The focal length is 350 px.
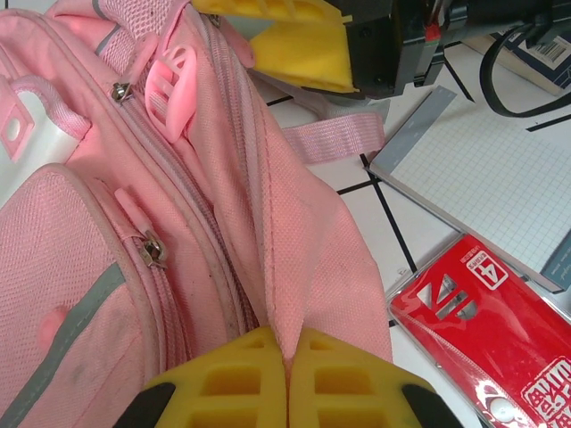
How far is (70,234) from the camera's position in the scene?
0.155m

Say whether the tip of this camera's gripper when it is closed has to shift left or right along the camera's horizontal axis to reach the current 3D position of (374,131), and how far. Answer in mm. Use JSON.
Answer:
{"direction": "right", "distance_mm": 49}

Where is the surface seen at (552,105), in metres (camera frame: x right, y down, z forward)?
(0.202, -0.083, 0.263)

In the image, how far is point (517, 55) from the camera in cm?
27.7

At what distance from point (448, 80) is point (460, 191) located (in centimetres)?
10.7

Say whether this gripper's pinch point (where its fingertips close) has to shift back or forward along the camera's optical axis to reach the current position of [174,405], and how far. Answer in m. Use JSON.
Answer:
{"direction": "back", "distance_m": 0.036}

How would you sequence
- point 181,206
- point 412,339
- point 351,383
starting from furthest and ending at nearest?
point 412,339
point 181,206
point 351,383

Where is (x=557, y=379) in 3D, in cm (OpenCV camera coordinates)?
(15.5, 9.3, 19.8)

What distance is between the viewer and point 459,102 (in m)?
0.268

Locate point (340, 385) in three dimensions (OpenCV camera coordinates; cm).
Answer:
(1.2, 3.5, 7.3)

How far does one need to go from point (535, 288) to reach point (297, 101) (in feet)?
0.705

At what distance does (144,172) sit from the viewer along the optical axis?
15.8 centimetres

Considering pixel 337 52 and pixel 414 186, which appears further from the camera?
pixel 414 186

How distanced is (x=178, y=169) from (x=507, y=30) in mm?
146

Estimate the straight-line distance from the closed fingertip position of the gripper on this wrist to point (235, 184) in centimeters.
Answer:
5.6

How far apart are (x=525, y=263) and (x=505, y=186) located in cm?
5.4

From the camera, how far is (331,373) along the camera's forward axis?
0.071m

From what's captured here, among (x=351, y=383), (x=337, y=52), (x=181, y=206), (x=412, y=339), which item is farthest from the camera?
(x=412, y=339)

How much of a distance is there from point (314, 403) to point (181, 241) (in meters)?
0.097

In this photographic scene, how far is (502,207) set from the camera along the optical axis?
23.5 centimetres

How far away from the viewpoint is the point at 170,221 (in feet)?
0.477

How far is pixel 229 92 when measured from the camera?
13.0cm

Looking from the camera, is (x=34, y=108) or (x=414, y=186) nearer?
(x=34, y=108)

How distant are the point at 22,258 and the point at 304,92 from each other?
0.695ft

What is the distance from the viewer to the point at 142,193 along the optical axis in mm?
156

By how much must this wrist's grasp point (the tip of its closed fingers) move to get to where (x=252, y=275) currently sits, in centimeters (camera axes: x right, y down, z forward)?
(-1.1, -1.6, 1.5)
